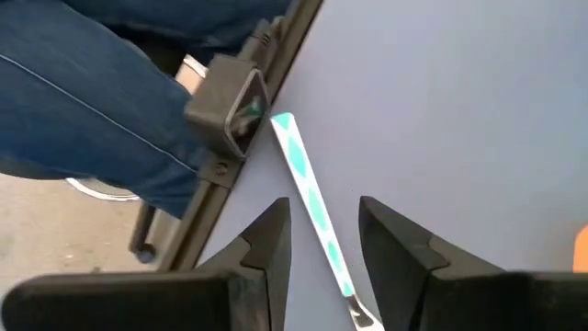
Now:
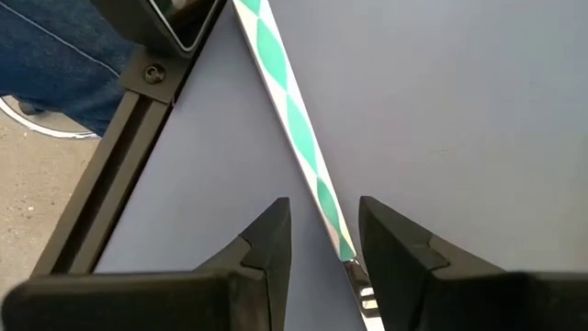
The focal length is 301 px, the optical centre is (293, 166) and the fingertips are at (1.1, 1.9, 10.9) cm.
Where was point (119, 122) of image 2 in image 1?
[198, 202]
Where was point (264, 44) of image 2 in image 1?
[292, 151]
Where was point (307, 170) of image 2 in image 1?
[320, 232]
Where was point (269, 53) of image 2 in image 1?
[295, 157]
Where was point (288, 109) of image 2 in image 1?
[308, 193]
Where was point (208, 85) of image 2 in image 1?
[253, 175]
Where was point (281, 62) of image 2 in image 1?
[302, 162]
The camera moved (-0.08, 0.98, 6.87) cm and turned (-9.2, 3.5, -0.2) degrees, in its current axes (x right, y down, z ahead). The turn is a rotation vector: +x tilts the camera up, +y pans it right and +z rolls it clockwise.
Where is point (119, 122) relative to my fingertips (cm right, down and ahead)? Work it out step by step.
Match in image 1: (198, 202)
Lens distortion: small
Without the rotation = (198, 202) rotated by (9.2, -3.5, 0.2) degrees = (178, 153)
Disparity in x = 178 - 119 = 59 px
Pixels from centre = 178 - 293 = -115 px
Depth = (focal length * move right - pixels from centre * move ahead) / disparity = (301 * (-0.08) - (-115) * 6.87) / 59 = (-24.08 - (-790.05)) / 59 = 765.97 / 59 = 13.0 cm
Right of the camera = (x - centre x) * depth / focal length = (119 - 293) * 13.0 / 301 = -7.5 cm
Down from the camera = (y - centre y) * depth / focal length = (122 - 166) * 13.0 / 301 = -1.9 cm
From the fingertips = (right, down, depth) - fingertips = (-7.5, -1.9, 13.0) - (1.1, 1.9, 10.9) = (-8.6, -3.8, 2.1) cm
If I closed now, would that point be between the fingertips? no
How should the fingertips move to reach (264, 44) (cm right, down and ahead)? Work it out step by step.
Match in image 1: (292, 151)
Lens distortion: small
Without the rotation = (292, 151) rotated by (9.2, -3.5, 0.2) degrees = (273, 102)
Disparity in y = 102 - 44 = 58 px
Pixels from centre = 102 - 166 = -64 px
Depth = (focal length * move down - pixels from centre * move ahead) / disparity = (301 * 0.98 - (-64) * 6.87) / 58 = (294.98 - (-439.68)) / 58 = 734.66 / 58 = 12.7 cm
Right of the camera = (x - centre x) * depth / focal length = (264 - 293) * 12.7 / 301 = -1.2 cm
Down from the camera = (y - centre y) * depth / focal length = (44 - 166) * 12.7 / 301 = -5.1 cm
From the fingertips = (right, down, depth) - fingertips = (-1.2, -5.1, 12.7) - (1.1, 1.9, 10.9) = (-2.3, -7.0, 1.8) cm
If I closed now, would that point be between the fingertips? no
